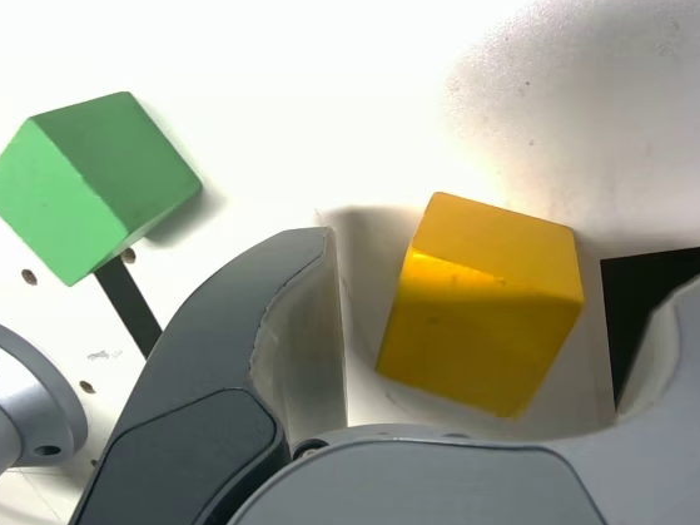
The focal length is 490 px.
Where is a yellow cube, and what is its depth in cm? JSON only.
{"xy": [490, 292], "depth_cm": 11.2}
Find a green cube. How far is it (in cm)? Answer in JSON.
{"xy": [89, 176], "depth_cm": 13.5}
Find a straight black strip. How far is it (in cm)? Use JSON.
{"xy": [114, 277], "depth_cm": 20.7}
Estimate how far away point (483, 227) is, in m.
0.13
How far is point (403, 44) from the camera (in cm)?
12.8
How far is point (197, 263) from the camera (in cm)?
18.9
